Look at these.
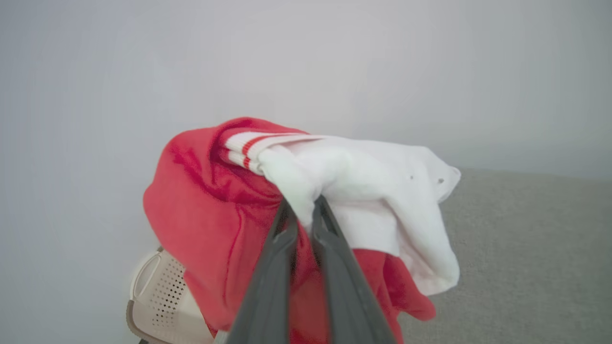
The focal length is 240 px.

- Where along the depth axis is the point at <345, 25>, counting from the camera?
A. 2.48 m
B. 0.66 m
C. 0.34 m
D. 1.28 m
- C
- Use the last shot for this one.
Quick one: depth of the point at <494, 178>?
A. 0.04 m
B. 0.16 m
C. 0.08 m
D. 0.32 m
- D
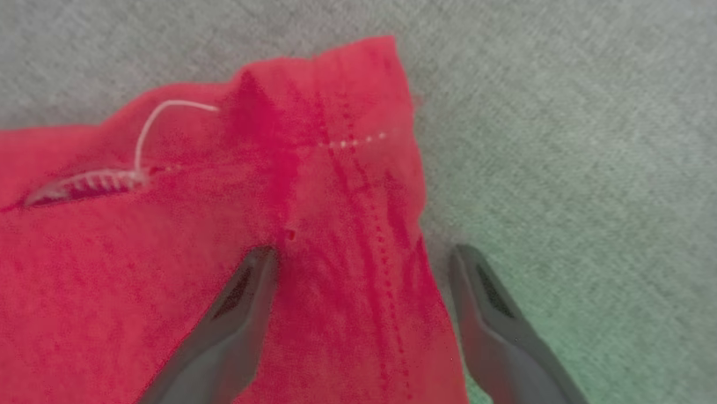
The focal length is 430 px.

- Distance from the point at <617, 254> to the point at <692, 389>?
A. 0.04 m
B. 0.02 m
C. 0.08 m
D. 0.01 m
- A
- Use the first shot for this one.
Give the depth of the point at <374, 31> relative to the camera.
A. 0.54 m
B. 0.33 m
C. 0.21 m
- B
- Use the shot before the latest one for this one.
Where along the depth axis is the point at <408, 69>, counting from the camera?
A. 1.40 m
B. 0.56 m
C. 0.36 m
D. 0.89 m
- C
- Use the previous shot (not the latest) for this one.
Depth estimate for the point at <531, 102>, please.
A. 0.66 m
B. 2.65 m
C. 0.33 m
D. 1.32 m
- C
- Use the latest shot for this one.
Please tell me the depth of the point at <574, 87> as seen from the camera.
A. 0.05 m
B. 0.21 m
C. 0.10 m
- C
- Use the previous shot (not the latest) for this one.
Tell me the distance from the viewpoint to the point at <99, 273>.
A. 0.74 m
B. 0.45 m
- B
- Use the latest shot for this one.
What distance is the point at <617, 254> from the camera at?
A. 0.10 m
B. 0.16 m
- A
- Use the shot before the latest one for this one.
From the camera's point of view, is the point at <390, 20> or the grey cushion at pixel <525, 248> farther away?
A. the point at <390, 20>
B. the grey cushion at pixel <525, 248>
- A
